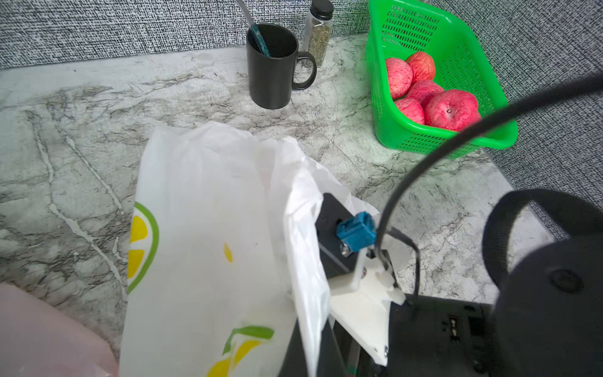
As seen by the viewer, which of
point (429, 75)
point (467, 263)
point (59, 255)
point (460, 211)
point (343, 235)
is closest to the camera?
point (343, 235)

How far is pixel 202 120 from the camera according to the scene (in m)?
0.350

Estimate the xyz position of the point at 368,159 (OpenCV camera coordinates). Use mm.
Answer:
(113, -57, 393)

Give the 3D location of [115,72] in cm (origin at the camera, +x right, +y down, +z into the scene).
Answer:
(-31.9, -18.6, 34.8)

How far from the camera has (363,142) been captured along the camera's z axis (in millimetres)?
406

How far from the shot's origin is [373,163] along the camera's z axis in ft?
1.287

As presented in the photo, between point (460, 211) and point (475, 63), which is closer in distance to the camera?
point (460, 211)

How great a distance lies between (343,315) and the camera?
0.120 m

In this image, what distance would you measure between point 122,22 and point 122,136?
20.3 centimetres

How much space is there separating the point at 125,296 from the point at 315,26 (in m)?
0.480

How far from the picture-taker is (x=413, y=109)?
0.357 m

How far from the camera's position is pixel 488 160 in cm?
46.7

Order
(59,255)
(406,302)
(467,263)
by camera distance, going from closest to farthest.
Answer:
1. (406,302)
2. (59,255)
3. (467,263)

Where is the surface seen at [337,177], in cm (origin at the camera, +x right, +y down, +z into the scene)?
(5.1, -2.3, 36.4)

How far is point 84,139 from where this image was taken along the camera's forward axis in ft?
0.975

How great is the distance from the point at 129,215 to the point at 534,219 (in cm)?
70.8

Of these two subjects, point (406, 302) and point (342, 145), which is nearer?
point (406, 302)

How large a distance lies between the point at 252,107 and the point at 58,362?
0.379m

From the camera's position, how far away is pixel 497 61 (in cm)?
47.2

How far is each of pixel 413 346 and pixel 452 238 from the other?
1.035 ft

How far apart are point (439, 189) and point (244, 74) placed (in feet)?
1.408

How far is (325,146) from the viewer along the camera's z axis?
1.259 feet
